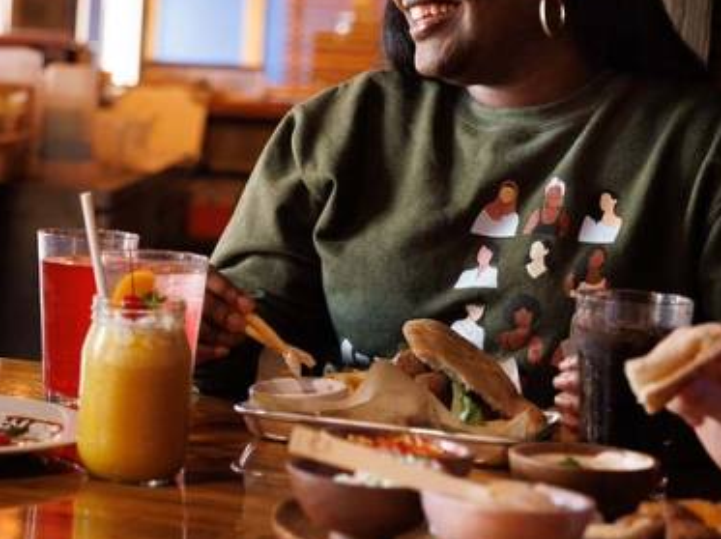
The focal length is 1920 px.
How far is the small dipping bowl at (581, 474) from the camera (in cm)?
148.4
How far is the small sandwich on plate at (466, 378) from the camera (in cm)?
179.9
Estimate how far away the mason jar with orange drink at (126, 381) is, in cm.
165.8
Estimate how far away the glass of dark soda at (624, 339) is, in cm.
171.1
